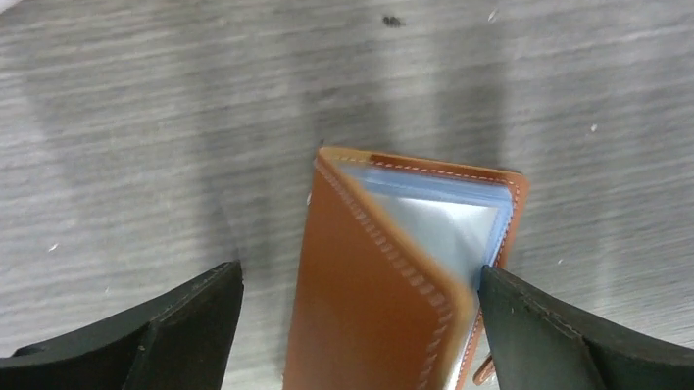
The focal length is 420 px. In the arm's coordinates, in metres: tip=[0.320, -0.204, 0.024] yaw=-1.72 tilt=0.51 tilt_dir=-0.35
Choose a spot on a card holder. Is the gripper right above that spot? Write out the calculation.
Card holder: pixel (414, 218)
Spot straight below the gripper: (357, 273)
Gap right in the picture ≈ 0.017 m
Gap up in the picture ≈ 0.024 m
Picture right, in the arm's axes = (cos(yaw), sin(yaw)) = (cos(-1.72), sin(-1.72)) = (-0.149, -0.989)
Picture up, in the arm's axes = (-sin(yaw), cos(yaw)) = (0.989, -0.149)
Move = gap right × picture right + gap up × picture up = 0.017 × (-0.149, -0.989) + 0.024 × (0.989, -0.149) = (0.021, -0.020) m
Target = tip + move = (0.320, -0.204) + (0.021, -0.020) = (0.341, -0.224) m
Length of the move = √(0.021² + (-0.020)²) = 0.029 m
Lined up (within 0.02 m)? 0.029 ≥ 0.02, so no
